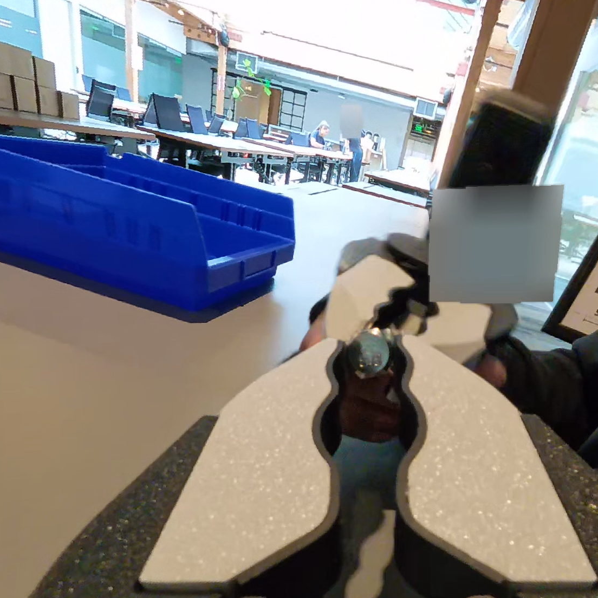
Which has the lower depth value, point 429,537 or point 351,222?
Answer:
point 429,537
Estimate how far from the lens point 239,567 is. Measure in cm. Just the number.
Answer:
6.1
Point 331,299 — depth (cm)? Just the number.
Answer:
17.5
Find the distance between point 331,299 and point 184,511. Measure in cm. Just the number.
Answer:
11.3
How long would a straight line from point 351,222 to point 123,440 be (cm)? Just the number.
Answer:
107.9
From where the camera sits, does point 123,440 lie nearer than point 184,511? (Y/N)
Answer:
N
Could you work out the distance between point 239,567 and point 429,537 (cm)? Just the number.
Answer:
3.0
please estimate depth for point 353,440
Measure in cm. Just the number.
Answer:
28.6
